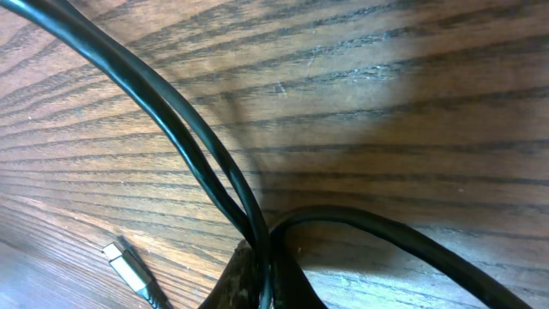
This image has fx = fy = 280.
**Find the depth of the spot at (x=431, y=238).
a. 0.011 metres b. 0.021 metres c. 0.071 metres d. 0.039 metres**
c

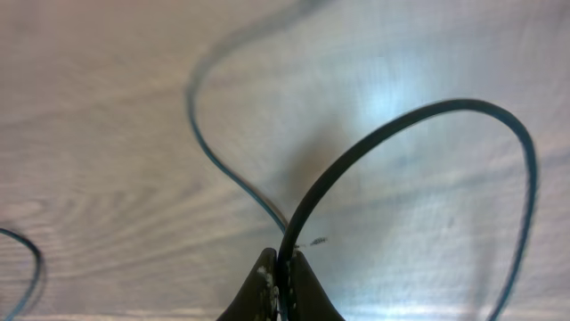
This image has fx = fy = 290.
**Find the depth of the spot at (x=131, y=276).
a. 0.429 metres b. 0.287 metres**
b

